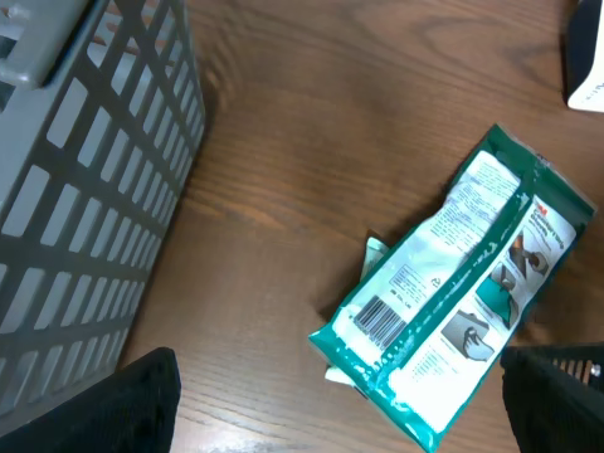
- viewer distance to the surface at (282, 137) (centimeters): 41.4
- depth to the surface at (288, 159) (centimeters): 40.9
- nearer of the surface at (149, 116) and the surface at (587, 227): surface at (149, 116)
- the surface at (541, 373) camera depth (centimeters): 7.5
